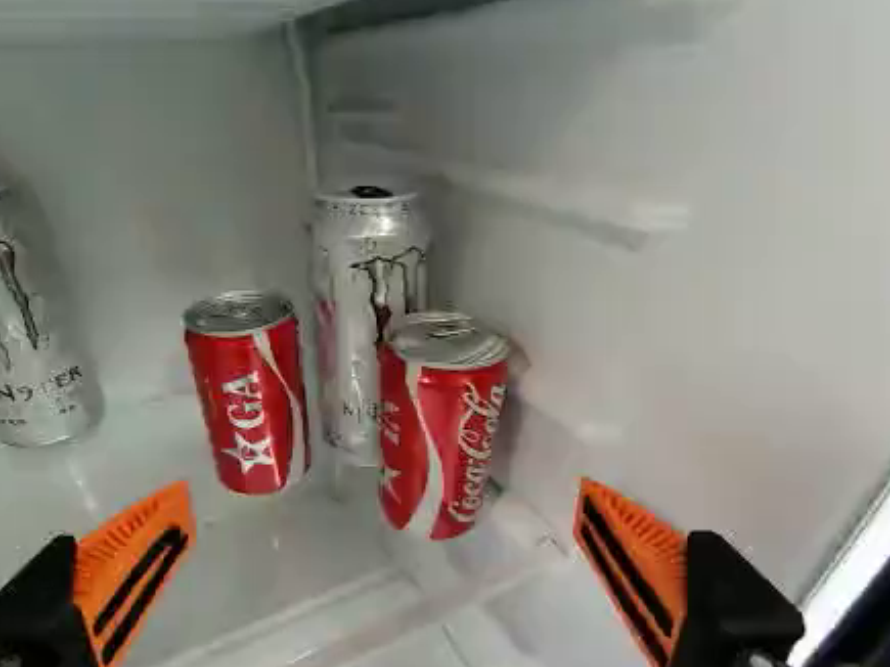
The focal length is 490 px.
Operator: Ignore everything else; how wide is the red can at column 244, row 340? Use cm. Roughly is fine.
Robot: 5
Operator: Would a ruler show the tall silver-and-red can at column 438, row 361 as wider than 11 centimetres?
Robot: no
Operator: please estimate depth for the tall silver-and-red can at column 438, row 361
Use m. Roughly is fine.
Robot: 0.20
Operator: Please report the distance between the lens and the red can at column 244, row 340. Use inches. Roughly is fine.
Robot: 9
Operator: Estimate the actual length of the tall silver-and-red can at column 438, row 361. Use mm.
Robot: 112
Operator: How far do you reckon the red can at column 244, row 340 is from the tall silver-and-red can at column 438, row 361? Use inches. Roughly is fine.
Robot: 4
